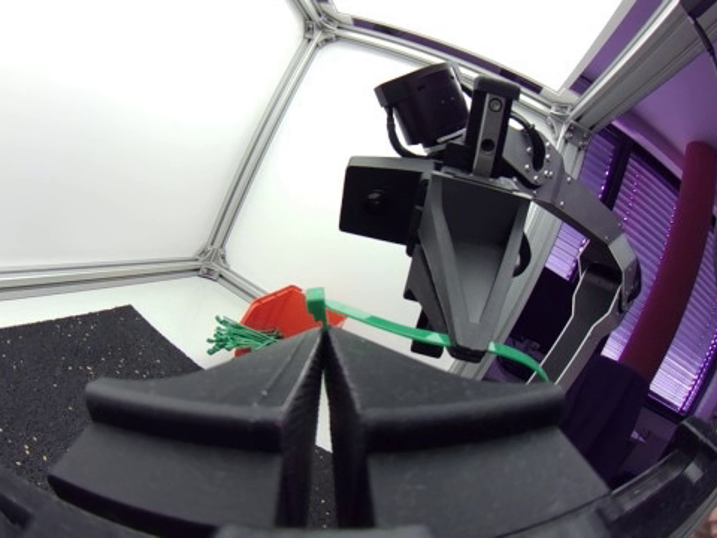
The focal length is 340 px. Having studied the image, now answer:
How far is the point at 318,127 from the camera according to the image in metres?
0.81

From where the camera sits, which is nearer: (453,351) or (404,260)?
(453,351)

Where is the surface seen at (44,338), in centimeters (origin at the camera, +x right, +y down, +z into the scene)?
(-41.3, 10.6, 30.0)

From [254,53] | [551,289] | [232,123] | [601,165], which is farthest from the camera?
[601,165]

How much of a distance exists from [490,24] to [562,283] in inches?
59.00

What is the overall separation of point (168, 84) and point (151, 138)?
109 mm

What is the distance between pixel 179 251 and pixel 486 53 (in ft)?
2.89

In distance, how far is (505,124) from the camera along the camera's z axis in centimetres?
14.0

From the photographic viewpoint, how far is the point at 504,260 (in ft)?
0.41

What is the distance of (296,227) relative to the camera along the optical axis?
837 mm

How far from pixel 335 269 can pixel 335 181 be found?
21.6 centimetres

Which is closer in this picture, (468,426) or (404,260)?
(468,426)

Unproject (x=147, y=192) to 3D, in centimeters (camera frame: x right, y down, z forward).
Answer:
(-42.5, -15.1, 57.6)

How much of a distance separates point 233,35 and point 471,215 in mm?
698

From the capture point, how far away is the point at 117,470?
0.03m

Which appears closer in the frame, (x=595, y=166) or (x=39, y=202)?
(x=39, y=202)

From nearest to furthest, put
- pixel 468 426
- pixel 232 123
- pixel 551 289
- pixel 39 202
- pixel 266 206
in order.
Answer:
1. pixel 468 426
2. pixel 39 202
3. pixel 232 123
4. pixel 266 206
5. pixel 551 289

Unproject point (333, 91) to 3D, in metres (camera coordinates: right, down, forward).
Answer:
(-0.056, -0.458, 0.794)

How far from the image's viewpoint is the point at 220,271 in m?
0.85

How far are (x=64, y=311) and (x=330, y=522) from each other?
1.626ft

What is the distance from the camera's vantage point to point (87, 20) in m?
0.26

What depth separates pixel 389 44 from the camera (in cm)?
73.0

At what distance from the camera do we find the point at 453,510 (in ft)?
0.10
